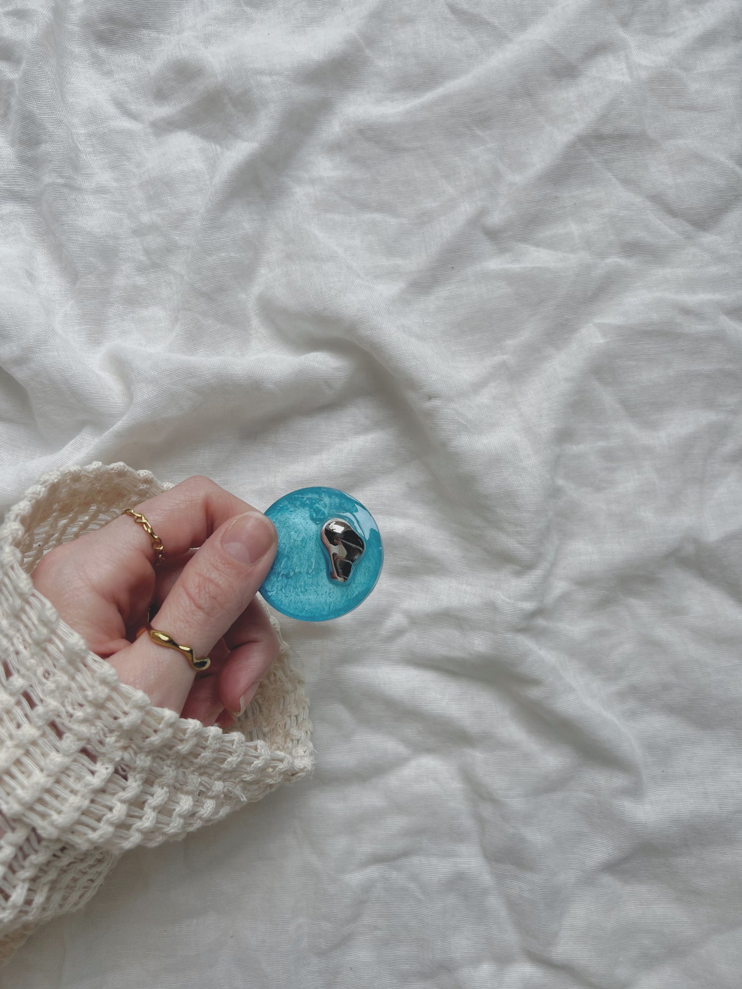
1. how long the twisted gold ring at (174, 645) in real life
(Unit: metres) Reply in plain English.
I make the twisted gold ring at (174, 645) about 0.022 m.
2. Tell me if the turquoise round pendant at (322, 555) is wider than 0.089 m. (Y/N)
N
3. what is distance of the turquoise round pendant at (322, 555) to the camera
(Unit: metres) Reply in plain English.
Maybe 0.278 m.
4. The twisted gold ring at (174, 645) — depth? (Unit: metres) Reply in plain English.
Somewhere near 0.263 m.
